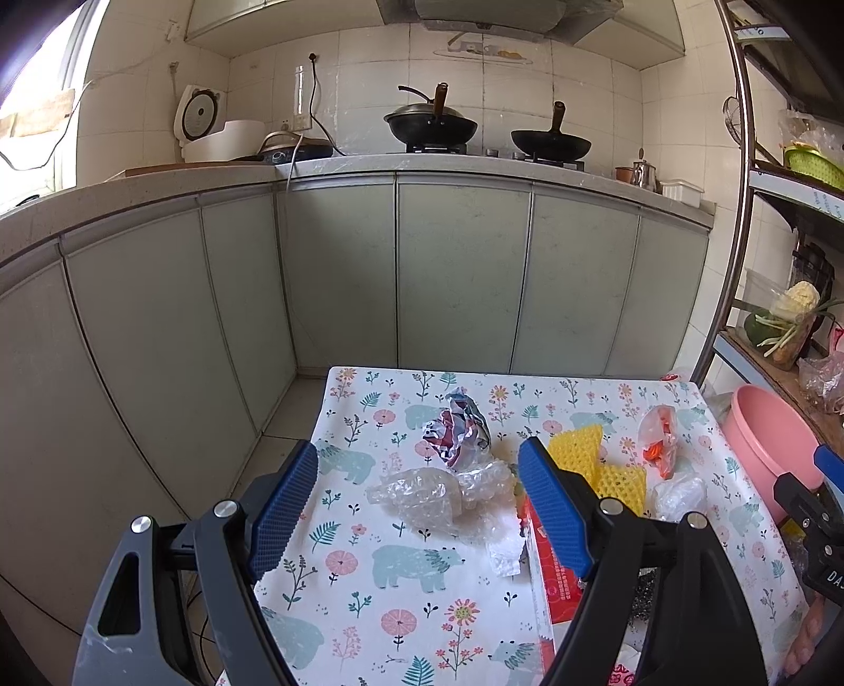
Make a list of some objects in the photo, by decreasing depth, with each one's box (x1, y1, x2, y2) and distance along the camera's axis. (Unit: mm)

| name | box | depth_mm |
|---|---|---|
| black frying pan | [511, 101, 591, 162] | 894 |
| black wok | [384, 83, 477, 149] | 858 |
| crumpled foil wrapper | [423, 391, 494, 472] | 258 |
| clear plastic bag | [638, 405, 678, 479] | 249 |
| yellow foam net | [548, 424, 646, 516] | 248 |
| clear plastic bag | [455, 459, 516, 510] | 224 |
| clear plastic bag | [366, 467, 463, 533] | 218 |

